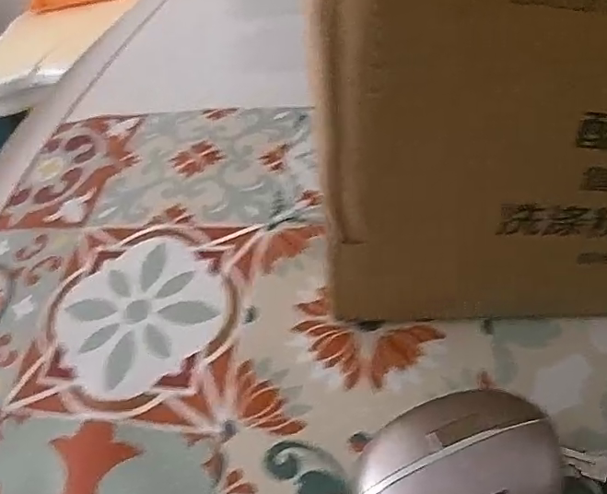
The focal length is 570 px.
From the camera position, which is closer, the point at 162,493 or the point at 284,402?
the point at 162,493

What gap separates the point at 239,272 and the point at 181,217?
4.7cm

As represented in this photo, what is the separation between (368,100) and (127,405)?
0.13 meters

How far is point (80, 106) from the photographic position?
35.0 centimetres

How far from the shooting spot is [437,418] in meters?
0.15

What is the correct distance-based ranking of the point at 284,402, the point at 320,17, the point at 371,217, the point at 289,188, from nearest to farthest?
1. the point at 320,17
2. the point at 371,217
3. the point at 284,402
4. the point at 289,188

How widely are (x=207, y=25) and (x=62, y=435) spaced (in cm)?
34.1

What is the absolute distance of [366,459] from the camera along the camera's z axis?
0.15m

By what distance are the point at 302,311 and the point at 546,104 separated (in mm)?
119

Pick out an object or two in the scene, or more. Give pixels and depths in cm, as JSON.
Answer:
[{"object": "silver egg-shaped case", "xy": [457, 490], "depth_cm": 13.1}]

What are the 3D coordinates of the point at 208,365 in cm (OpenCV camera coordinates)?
(-3.4, 4.2, 19.9)

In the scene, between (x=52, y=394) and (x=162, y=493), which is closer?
(x=162, y=493)

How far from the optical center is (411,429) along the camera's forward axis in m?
0.15

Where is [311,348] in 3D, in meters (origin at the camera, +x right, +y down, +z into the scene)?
(0.003, 0.036, 0.200)

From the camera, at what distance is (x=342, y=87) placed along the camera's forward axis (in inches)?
5.27

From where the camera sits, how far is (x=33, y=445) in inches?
7.12

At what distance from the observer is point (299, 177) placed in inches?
10.65

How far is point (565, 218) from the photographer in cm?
15.9
